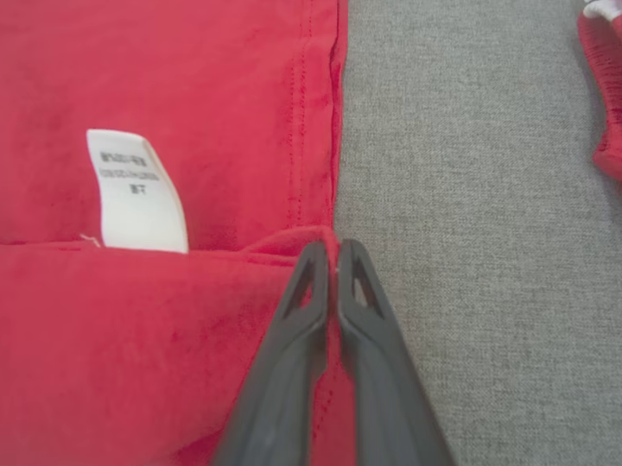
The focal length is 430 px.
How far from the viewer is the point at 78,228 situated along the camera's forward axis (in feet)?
0.536

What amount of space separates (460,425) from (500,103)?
13.1 centimetres

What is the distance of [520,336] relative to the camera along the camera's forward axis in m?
0.135

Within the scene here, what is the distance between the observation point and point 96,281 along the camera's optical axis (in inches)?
5.28

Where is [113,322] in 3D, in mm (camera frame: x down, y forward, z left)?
(26, 128, 58)

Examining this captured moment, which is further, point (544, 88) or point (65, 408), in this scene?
point (544, 88)

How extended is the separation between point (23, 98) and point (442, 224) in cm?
18.2

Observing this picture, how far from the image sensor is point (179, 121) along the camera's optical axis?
18.0 centimetres

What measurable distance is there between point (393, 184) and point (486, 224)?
0.125 ft

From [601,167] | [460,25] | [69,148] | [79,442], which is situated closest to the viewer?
[79,442]

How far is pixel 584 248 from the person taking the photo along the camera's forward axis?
145 mm

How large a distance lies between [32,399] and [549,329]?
0.529ft

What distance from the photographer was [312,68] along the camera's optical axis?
180mm

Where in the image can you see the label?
(135, 193)

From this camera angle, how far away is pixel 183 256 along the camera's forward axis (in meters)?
0.133

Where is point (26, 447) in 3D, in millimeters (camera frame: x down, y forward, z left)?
(61, 123, 81)

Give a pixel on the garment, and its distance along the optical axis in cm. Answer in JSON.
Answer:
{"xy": [12, 54], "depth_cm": 20.0}

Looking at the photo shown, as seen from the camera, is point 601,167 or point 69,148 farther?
point 69,148

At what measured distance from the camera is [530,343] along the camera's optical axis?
5.26 inches
